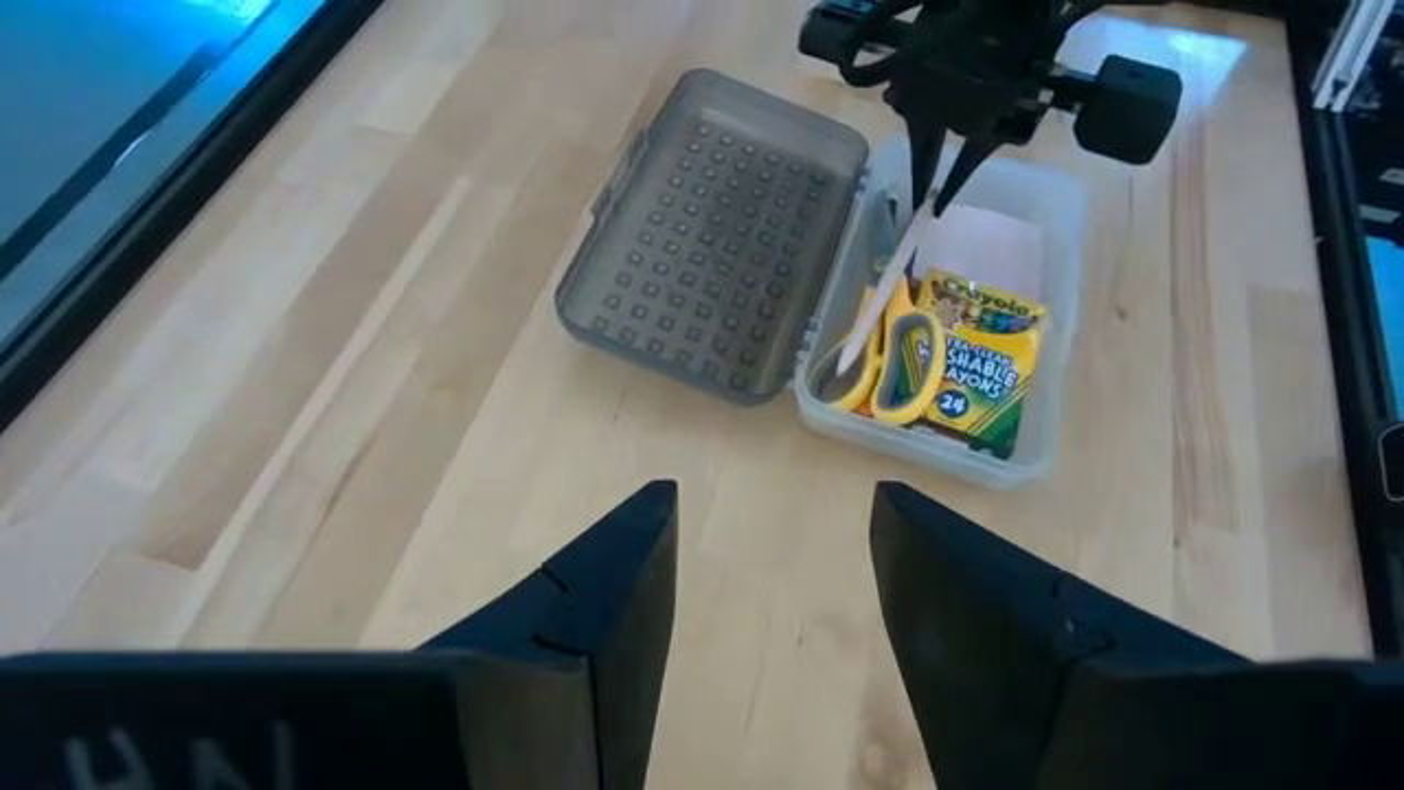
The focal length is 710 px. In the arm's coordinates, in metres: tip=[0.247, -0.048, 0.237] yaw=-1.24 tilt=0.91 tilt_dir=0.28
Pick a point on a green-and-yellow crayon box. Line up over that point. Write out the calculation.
Green-and-yellow crayon box: at (992, 319)
Spot straight below the gripper: (696, 736)
Error right in the picture ≈ 0.157 m
Error up in the picture ≈ 0.203 m
Picture right, in the arm's axes = (cos(yaw), sin(yaw)) = (cos(-1.24), sin(-1.24)) = (0.325, -0.946)
Picture up, in the arm's axes = (-sin(yaw), cos(yaw)) = (0.946, 0.325)
Move = error right × picture right + error up × picture up = 0.157 × (0.325, -0.946) + 0.203 × (0.946, 0.325) = (0.243, -0.083) m
New position = tip + move = (0.247, -0.048) + (0.243, -0.083) = (0.490, -0.131) m
Length of the move = √(0.243² + (-0.083)²) = 0.257 m
Lined up before moving (within 0.02 m)? 0.257 ≥ 0.02, so no
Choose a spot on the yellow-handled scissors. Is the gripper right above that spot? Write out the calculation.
Yellow-handled scissors: at (885, 387)
Spot straight below the gripper: (696, 736)
Error right in the picture ≈ 0.093 m
Error up in the picture ≈ 0.159 m
Picture right, in the arm's axes = (cos(yaw), sin(yaw)) = (cos(-1.24), sin(-1.24)) = (0.325, -0.946)
Picture up, in the arm's axes = (-sin(yaw), cos(yaw)) = (0.946, 0.325)
Move = error right × picture right + error up × picture up = 0.093 × (0.325, -0.946) + 0.159 × (0.946, 0.325) = (0.181, -0.036) m
New position = tip + move = (0.247, -0.048) + (0.181, -0.036) = (0.428, -0.084) m
Length of the move = √(0.181² + (-0.036)²) = 0.185 m
Lined up (within 0.02 m)? 0.185 ≥ 0.02, so no
